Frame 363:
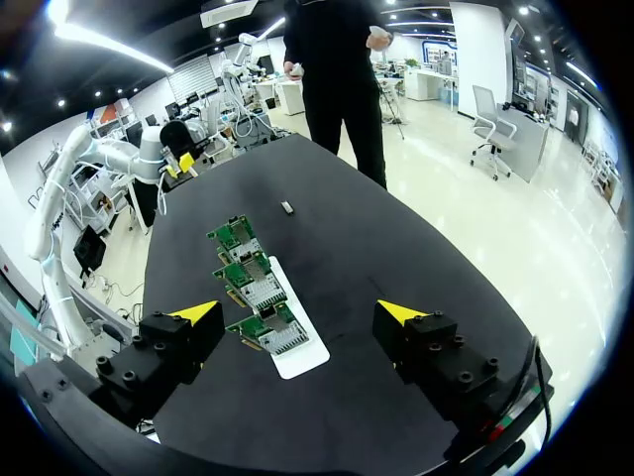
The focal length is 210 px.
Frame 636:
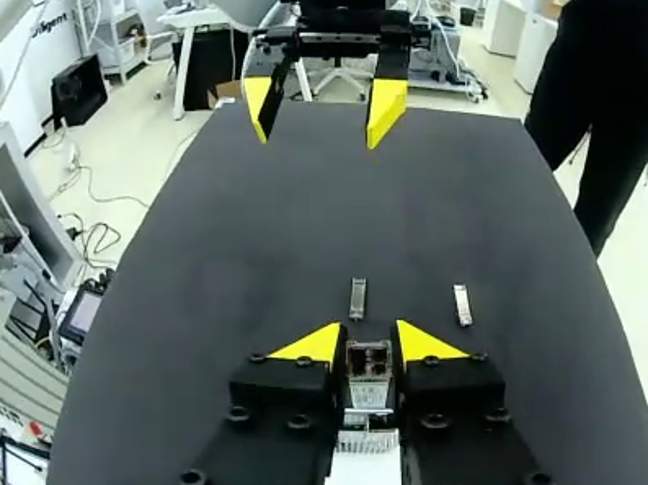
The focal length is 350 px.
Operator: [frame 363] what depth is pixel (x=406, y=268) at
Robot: 33.2 cm
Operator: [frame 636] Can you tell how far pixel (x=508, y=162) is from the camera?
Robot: 53.2 cm
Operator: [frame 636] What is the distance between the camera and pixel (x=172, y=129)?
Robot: 221.3 cm
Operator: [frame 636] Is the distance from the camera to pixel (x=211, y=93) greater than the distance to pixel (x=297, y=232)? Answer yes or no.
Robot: yes
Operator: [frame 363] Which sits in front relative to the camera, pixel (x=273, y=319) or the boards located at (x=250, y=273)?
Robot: pixel (x=273, y=319)
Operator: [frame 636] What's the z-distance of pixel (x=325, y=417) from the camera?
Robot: 7.3 cm
